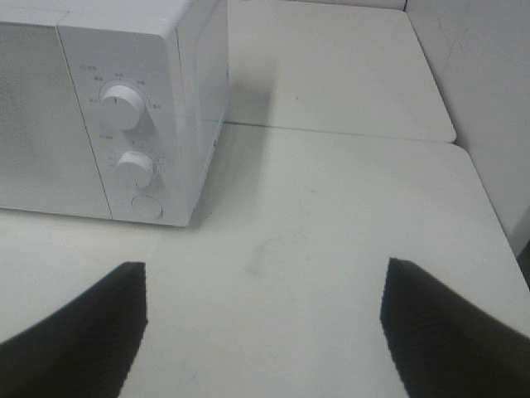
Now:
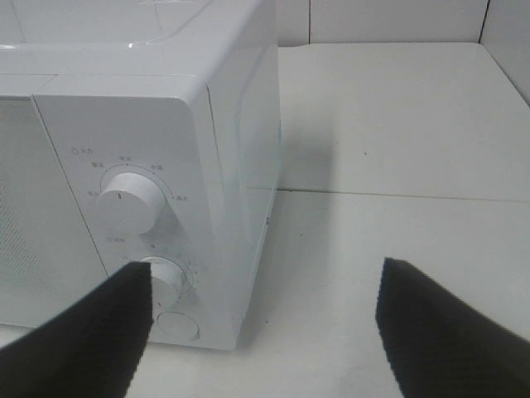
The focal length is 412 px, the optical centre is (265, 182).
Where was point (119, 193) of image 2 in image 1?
[115, 98]
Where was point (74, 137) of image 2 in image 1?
[83, 57]
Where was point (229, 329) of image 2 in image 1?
[185, 210]
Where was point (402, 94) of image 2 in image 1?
[334, 51]
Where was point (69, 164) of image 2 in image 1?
[77, 77]
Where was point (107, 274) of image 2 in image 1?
[96, 164]
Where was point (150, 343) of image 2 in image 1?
[125, 223]
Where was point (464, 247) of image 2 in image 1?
[359, 169]
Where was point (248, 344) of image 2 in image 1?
[197, 226]
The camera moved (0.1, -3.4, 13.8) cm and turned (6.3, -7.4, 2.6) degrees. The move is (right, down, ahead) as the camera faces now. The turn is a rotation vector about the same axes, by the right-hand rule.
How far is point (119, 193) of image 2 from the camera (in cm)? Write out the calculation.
Same point in image 1: (115, 98)
Lens distortion: small
Corrected for the turn = (115, 98) rotated by (-6.3, 7.4, -2.6) degrees = (172, 152)
Parallax in x = 172 − 119 = 53 px
Pixels from centre = 172 − 265 = -93 px
Depth = (focal length × move right − pixels from centre × move ahead) ÷ parallax = (412 × 0.1 − (-93) × 13.8) ÷ 53 = (41.2 − (-1283.4)) ÷ 53 = 1324.6 ÷ 53 = 25.0 cm
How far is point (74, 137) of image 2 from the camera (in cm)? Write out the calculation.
Same point in image 1: (83, 57)
Lens distortion: small
Corrected for the turn = (83, 57) rotated by (-6.3, 7.4, -2.6) degrees = (143, 116)
Parallax in x = 143 − 74 = 69 px
Pixels from centre = 143 − 265 = -122 px
Depth = (focal length × move right − pixels from centre × move ahead) ÷ parallax = (412 × 0.1 − (-122) × 13.8) ÷ 69 = (41.2 − (-1683.6)) ÷ 69 = 1724.8 ÷ 69 = 25.0 cm
